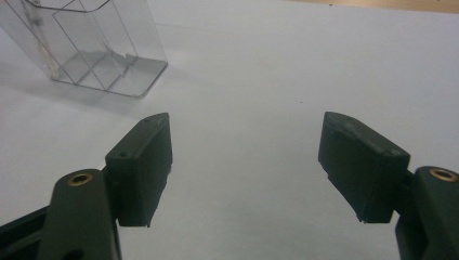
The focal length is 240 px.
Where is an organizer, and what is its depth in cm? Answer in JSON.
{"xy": [90, 40], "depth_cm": 18.2}
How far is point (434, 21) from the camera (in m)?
0.26
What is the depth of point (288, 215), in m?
0.15
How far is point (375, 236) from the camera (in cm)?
13.9
